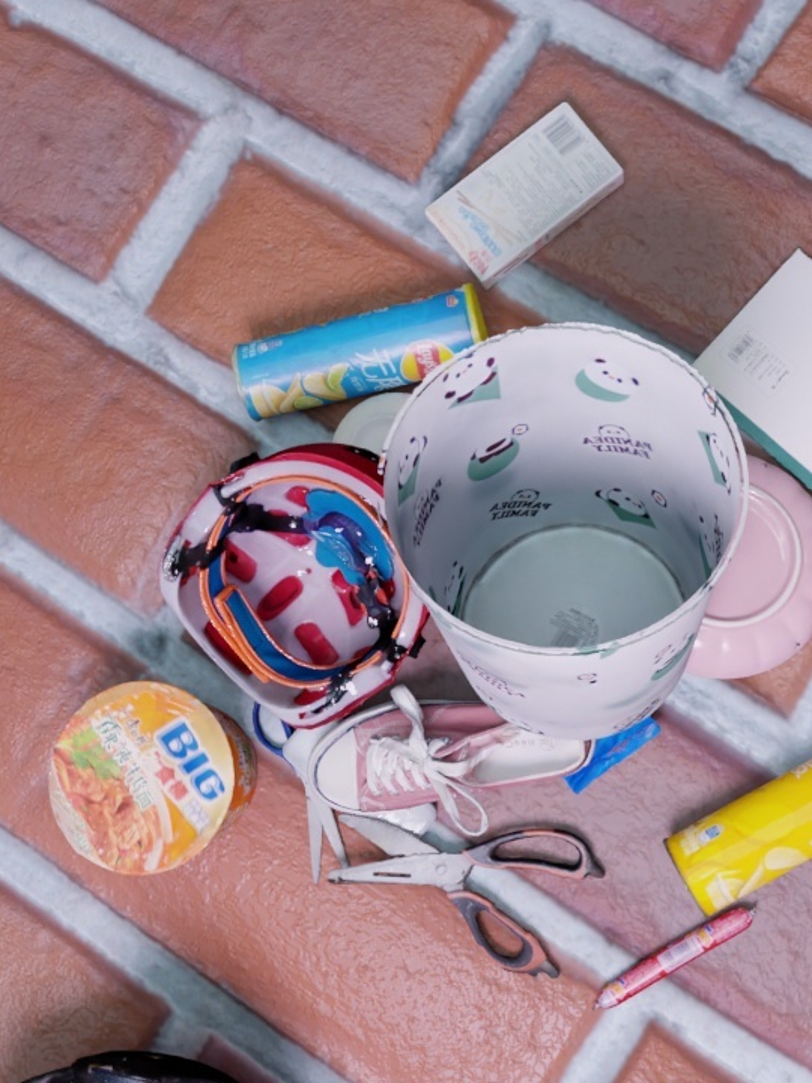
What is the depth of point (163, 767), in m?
1.070
